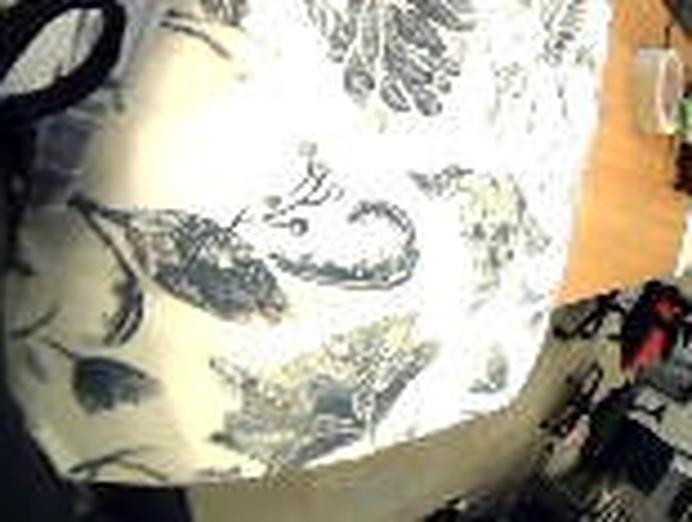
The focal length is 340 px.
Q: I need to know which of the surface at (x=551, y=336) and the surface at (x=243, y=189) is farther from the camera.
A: I think the surface at (x=551, y=336).
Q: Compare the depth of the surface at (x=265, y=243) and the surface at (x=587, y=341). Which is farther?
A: My answer is the surface at (x=587, y=341).
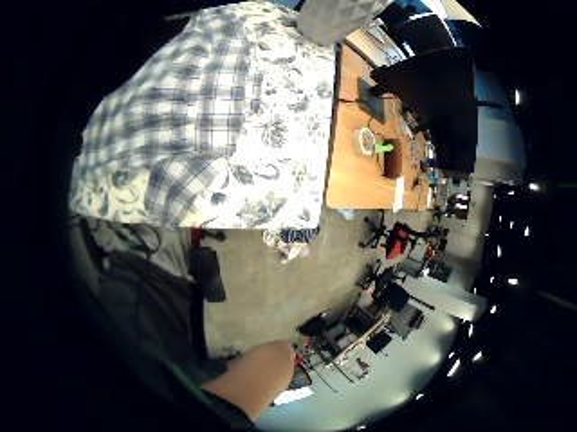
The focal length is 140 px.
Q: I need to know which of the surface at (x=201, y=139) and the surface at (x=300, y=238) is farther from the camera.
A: I think the surface at (x=300, y=238).
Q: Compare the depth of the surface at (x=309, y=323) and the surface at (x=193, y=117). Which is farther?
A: My answer is the surface at (x=309, y=323).
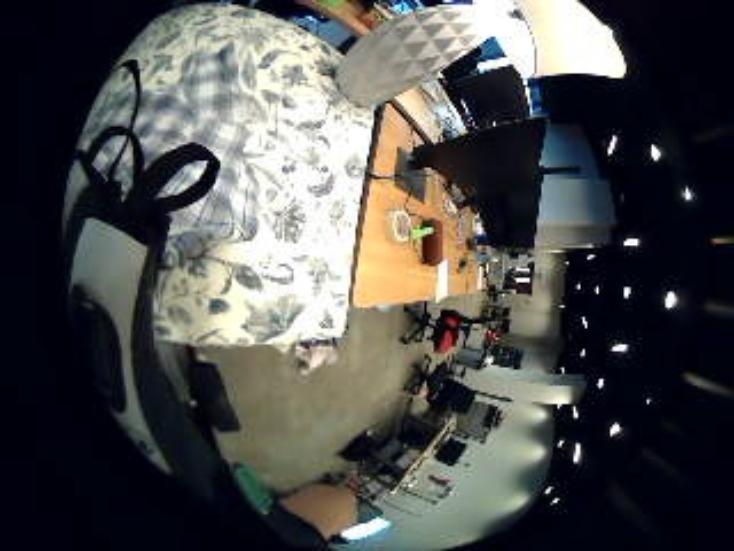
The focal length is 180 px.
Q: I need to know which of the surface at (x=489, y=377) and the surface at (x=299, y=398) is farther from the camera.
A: I think the surface at (x=489, y=377).
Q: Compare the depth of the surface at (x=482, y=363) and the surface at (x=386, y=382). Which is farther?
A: My answer is the surface at (x=482, y=363).
